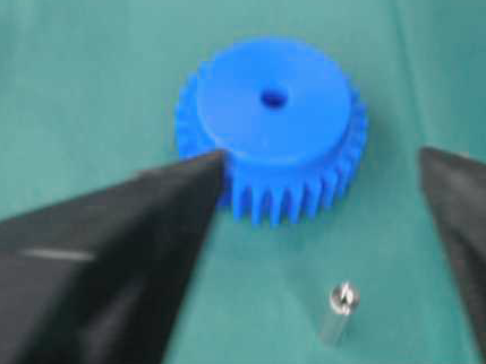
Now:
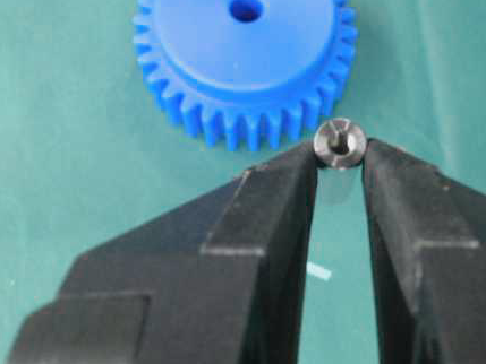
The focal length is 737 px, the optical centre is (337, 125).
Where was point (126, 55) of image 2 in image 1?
[164, 139]
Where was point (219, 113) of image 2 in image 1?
[247, 186]
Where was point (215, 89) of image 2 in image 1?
[244, 162]
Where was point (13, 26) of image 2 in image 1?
[62, 114]
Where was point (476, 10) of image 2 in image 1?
[471, 110]
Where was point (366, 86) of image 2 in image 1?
[375, 172]
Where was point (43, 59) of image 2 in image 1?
[88, 142]
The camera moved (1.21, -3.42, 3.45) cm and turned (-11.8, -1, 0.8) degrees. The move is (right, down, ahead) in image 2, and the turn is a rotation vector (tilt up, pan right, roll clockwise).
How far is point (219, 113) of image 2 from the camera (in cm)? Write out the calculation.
Match in image 1: (247, 186)
Lens distortion: small
Corrected for the turn = (247, 186) rotated by (11.8, 1, -0.8) degrees = (260, 35)
Disparity in y = 35 - 113 = -78 px
Pixels from centre = 35 - 125 = -90 px
Depth = (focal length * move down - pixels from centre * move ahead) / disparity = (737 * (-3.42) - (-90) * 3.45) / (-78) = (-2520.54 - (-310.5)) / (-78) = -2210.04 / (-78) = 28.3 cm
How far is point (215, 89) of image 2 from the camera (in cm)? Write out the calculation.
Match in image 1: (244, 162)
Lens distortion: small
Corrected for the turn = (244, 162) rotated by (11.8, 1, -0.8) degrees = (256, 11)
Disparity in y = 11 - 89 = -78 px
Pixels from centre = 11 - 125 = -114 px
Depth = (focal length * move down - pixels from centre * move ahead) / disparity = (737 * (-3.42) - (-114) * 3.45) / (-78) = (-2520.54 - (-393.3)) / (-78) = -2127.24 / (-78) = 27.3 cm
